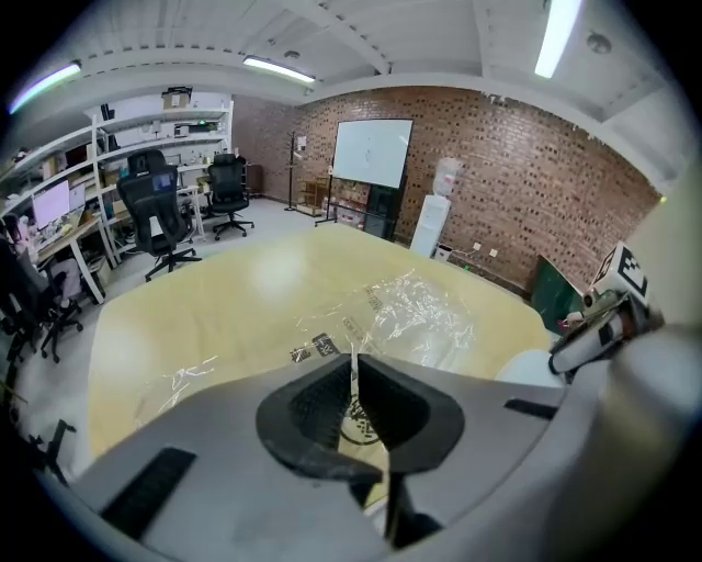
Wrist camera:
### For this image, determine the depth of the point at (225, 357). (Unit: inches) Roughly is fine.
I'd say 5 in.

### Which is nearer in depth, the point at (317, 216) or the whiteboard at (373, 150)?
It's the whiteboard at (373, 150).

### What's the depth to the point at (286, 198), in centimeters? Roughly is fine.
Maybe 381 cm.

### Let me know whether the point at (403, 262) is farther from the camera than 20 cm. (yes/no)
yes

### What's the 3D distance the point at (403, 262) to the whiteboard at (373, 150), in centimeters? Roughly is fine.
Roughly 223 cm in a straight line.

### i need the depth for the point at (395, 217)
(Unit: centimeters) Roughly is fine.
That's 229 cm.

